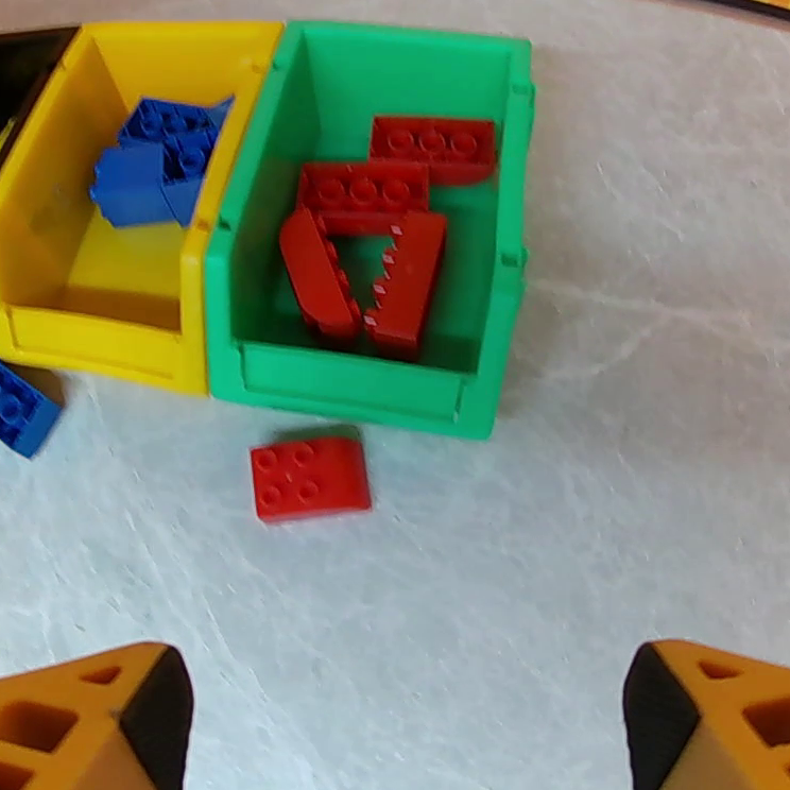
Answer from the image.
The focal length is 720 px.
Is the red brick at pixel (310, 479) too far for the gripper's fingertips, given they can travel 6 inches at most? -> yep
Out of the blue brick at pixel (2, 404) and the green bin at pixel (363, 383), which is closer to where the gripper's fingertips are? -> the green bin
